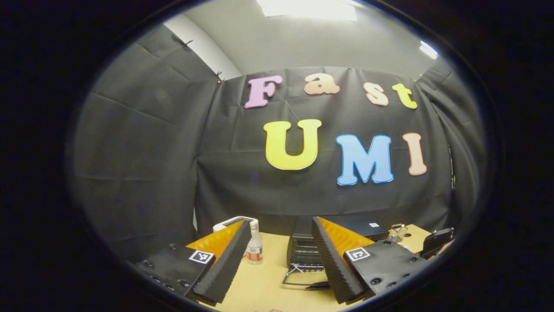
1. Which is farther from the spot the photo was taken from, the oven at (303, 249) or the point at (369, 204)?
the point at (369, 204)
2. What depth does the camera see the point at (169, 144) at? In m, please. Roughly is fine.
about 0.65 metres
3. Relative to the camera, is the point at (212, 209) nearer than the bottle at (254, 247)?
no
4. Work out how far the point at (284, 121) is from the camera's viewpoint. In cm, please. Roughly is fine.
about 86 centimetres
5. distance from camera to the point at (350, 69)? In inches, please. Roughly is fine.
about 33 inches
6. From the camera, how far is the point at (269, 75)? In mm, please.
about 1021 millimetres
